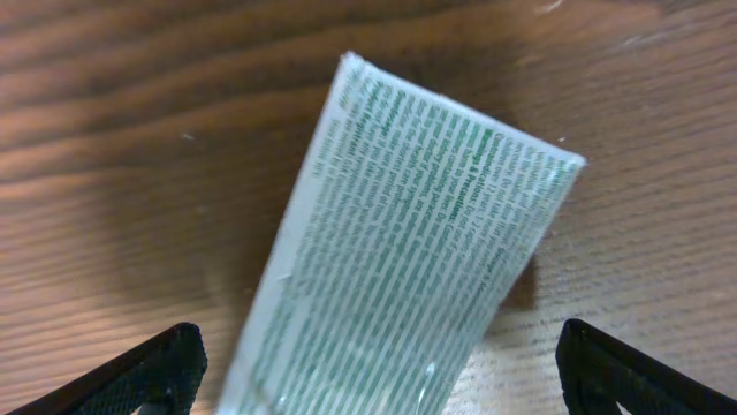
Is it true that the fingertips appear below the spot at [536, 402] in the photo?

no

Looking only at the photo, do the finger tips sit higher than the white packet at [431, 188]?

no

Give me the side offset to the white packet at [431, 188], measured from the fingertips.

right: 1.2 centimeters

